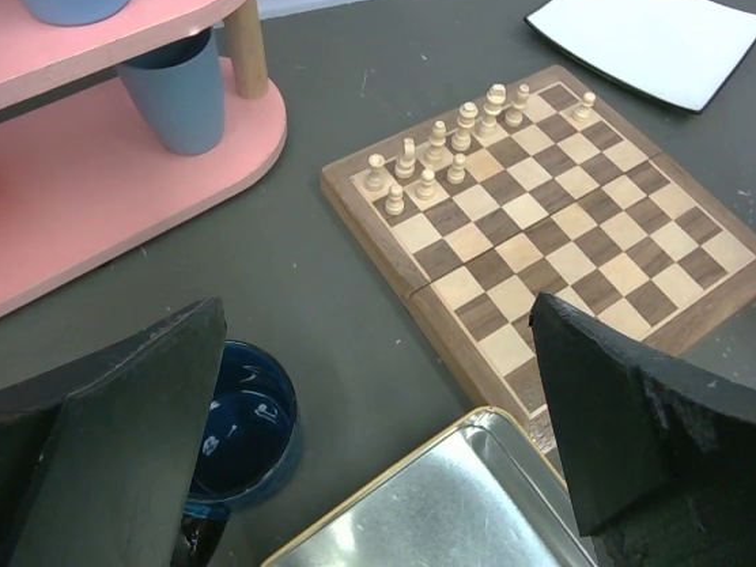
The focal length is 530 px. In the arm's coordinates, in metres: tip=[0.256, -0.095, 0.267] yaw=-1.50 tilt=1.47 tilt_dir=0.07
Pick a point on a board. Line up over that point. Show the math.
Board: at (570, 207)
Going straight down, the gripper lands at: (364, 480)
Gap right in the image ~ 0.173 m
Gap up in the image ~ 0.214 m
Image right, in the arm's axes = (cos(yaw), sin(yaw)) = (cos(-1.50), sin(-1.50)) = (0.071, -0.997)
Image up, in the arm's axes = (-sin(yaw), cos(yaw)) = (0.997, 0.071)
Move = gap right * image right + gap up * image up = 0.173 * (0.071, -0.997) + 0.214 * (0.997, 0.071) = (0.226, -0.157) m
Goal = tip + move = (0.256, -0.095) + (0.226, -0.157) = (0.482, -0.252) m
Distance to move = sqrt(0.226**2 + (-0.157)**2) = 0.275 m
Lined up already (within 0.02 m)? 0.275 >= 0.02, so no
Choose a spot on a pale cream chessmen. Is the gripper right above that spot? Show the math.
Pale cream chessmen: at (467, 118)
Going straight down, the gripper lands at: (364, 480)
Gap right in the image ~ 0.082 m
Gap up in the image ~ 0.274 m
Image right, in the arm's axes = (cos(yaw), sin(yaw)) = (cos(-1.50), sin(-1.50)) = (0.071, -0.997)
Image up, in the arm's axes = (-sin(yaw), cos(yaw)) = (0.997, 0.071)
Move = gap right * image right + gap up * image up = 0.082 * (0.071, -0.997) + 0.274 * (0.997, 0.071) = (0.279, -0.062) m
Goal = tip + move = (0.256, -0.095) + (0.279, -0.062) = (0.535, -0.157) m
Distance to move = sqrt(0.279**2 + (-0.062)**2) = 0.286 m
Lined up (within 0.02 m)? 0.286 >= 0.02, so no
